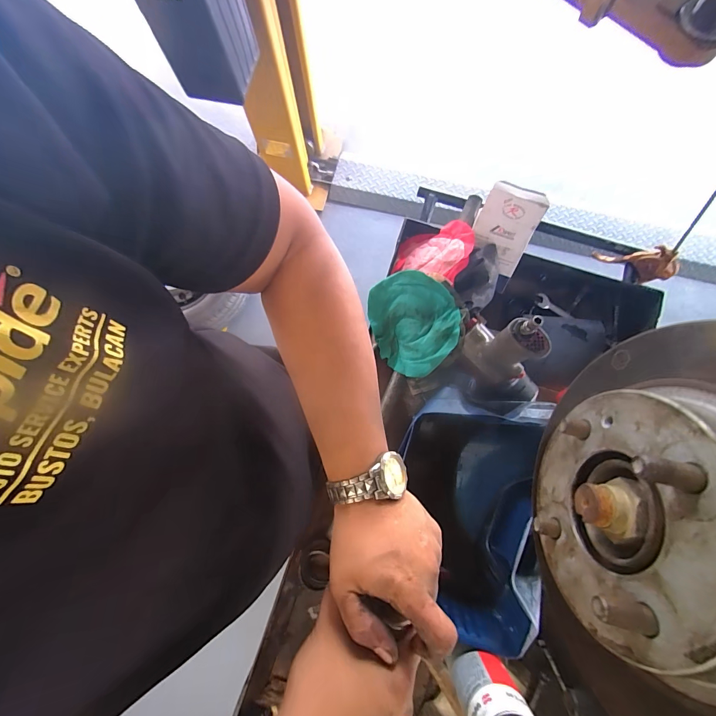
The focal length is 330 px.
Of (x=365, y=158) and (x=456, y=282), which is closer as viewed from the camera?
(x=456, y=282)

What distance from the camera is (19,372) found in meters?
0.131

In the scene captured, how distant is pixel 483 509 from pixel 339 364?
16.08 inches

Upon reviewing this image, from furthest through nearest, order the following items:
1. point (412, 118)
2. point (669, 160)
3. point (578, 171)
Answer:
point (412, 118)
point (578, 171)
point (669, 160)

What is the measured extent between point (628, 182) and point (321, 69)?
130.9 cm

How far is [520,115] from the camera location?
3.797 feet

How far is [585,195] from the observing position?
129.9cm

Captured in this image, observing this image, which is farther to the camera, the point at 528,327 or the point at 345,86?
the point at 345,86

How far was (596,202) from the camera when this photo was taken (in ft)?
4.251

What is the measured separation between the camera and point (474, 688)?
14.01 inches

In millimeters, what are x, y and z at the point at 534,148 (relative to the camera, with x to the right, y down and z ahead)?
(671, -796, 1252)

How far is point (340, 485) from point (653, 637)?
7.80 inches

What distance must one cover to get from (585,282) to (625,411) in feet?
1.587

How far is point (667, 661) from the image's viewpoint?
14.2 centimetres

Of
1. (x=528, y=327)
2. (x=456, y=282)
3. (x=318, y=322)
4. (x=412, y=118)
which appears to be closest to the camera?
(x=318, y=322)

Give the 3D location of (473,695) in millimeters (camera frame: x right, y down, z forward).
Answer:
(123, 358, 350)

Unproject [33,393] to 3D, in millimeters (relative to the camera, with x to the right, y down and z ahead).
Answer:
(-133, 15, 135)

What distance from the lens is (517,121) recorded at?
1.182 meters

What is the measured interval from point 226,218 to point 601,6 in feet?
1.739

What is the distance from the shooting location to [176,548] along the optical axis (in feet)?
0.747

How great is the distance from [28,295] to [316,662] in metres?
0.287

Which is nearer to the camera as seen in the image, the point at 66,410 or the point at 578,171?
the point at 66,410

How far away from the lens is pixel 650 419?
174mm
